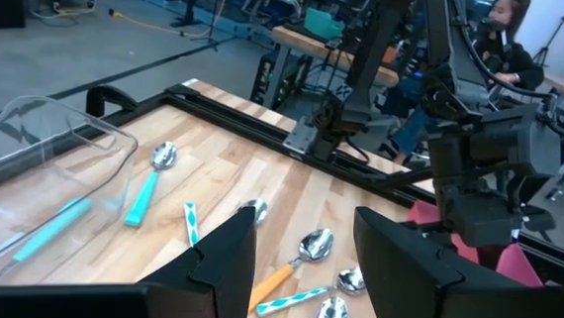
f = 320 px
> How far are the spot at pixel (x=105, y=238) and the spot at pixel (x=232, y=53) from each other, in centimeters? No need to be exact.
385 cm.
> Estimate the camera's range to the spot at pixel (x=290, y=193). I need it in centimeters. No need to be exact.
58 cm.
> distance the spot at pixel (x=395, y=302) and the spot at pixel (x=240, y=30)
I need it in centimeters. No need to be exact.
490 cm.
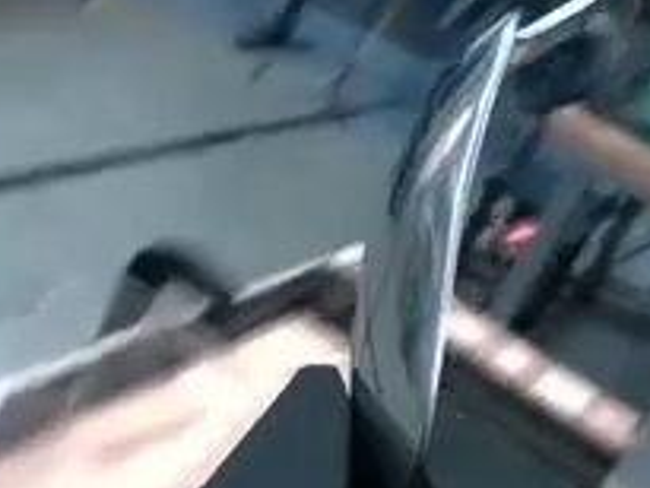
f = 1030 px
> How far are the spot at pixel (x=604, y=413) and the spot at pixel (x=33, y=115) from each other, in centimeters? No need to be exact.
261 cm.
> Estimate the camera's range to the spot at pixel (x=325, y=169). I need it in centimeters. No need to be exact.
374 cm.
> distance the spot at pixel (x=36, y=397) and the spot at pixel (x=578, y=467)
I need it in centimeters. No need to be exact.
42 cm.
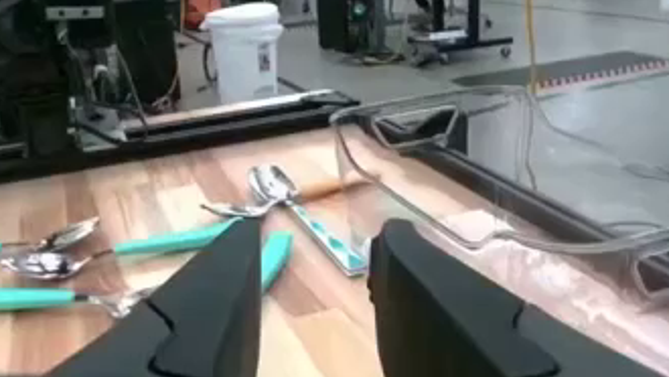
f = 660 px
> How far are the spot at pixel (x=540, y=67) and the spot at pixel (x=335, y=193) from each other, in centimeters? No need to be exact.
388 cm.
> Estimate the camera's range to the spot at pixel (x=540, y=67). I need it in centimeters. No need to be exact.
418 cm.
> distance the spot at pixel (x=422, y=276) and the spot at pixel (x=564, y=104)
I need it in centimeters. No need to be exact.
380 cm.
